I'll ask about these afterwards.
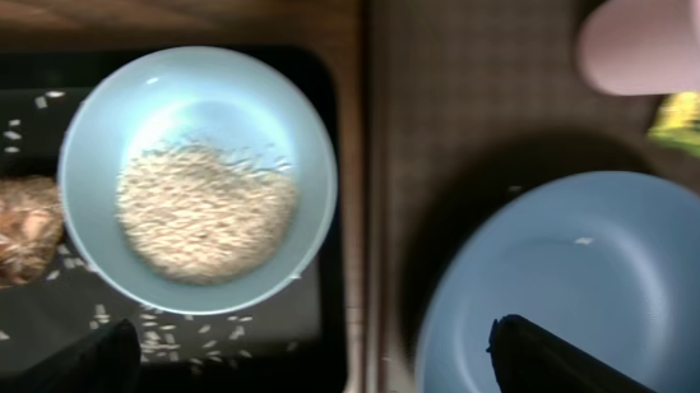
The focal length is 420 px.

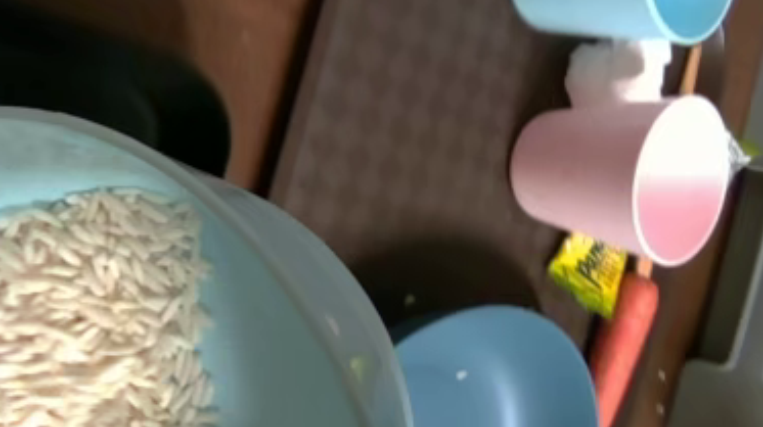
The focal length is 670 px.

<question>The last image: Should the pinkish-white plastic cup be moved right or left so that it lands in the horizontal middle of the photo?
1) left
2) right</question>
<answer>1</answer>
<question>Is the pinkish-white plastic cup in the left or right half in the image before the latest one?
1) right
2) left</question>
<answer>1</answer>
